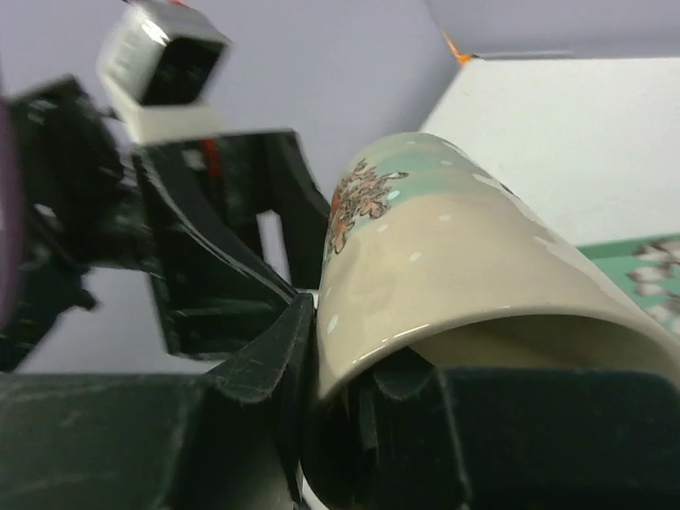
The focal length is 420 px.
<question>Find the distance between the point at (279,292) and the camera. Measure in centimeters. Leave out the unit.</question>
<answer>17.7</answer>
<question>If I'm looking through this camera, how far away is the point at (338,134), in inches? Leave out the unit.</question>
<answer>27.6</answer>
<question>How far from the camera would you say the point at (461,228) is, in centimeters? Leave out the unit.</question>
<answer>10.0</answer>
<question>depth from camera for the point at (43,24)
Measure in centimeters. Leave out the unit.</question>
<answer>44.9</answer>
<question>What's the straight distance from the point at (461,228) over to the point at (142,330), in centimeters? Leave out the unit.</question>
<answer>63.6</answer>
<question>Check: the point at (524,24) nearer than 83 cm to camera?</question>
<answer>Yes</answer>
